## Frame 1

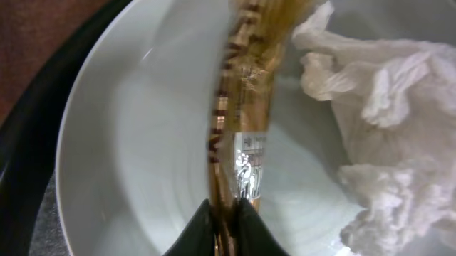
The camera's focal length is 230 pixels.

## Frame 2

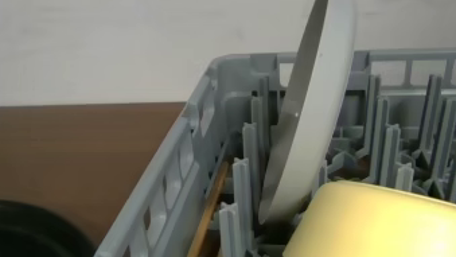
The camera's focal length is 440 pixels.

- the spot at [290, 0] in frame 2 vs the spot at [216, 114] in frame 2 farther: spot at [290, 0] in frame 2
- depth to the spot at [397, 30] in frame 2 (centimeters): 57
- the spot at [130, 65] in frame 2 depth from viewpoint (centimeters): 64
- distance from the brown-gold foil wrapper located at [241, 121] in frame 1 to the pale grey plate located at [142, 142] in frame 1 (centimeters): 5
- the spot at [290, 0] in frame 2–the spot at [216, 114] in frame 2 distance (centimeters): 22
